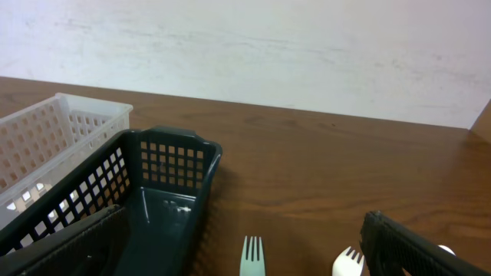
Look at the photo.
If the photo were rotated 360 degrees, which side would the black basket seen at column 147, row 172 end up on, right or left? left
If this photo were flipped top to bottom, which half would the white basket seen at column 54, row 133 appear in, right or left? left
